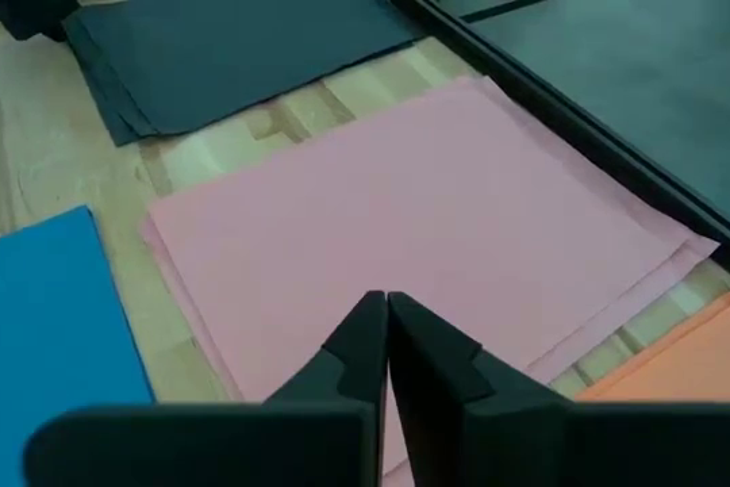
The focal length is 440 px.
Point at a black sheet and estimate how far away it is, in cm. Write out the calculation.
Position in the image: (187, 60)
Endpoints: (86, 78), (407, 21)
Apparent size = sqrt((407 - 86)^2 + (78 - 21)^2) = 326 px
Actual size: about 32.8 cm
Depth = focal length * actual size / apparent size = 440 * 32.8 / 326 = 44.3 cm
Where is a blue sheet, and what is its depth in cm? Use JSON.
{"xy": [27, 356], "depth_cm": 25.5}
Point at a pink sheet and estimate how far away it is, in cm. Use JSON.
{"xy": [438, 203], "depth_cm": 32.7}
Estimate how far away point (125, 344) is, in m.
0.262
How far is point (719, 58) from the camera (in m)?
1.669
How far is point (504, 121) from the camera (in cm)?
38.0
